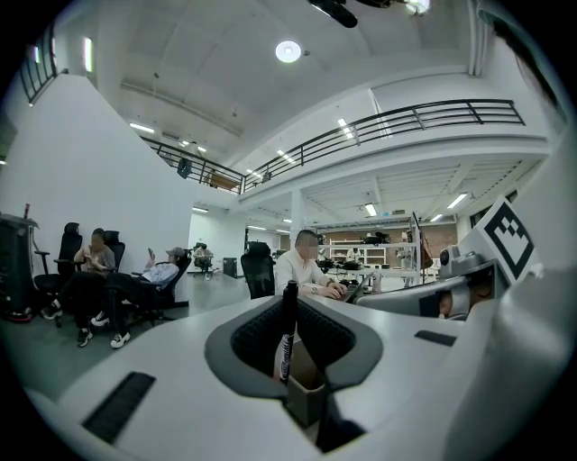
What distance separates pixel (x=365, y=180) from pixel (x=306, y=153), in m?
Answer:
1.57
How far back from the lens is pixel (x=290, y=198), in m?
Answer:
3.50
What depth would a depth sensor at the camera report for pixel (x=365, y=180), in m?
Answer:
2.70
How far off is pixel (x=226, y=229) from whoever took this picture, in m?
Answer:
4.91
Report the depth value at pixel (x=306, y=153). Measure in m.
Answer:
3.13
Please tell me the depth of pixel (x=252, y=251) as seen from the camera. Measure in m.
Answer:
1.40
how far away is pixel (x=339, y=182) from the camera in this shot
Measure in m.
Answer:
2.39
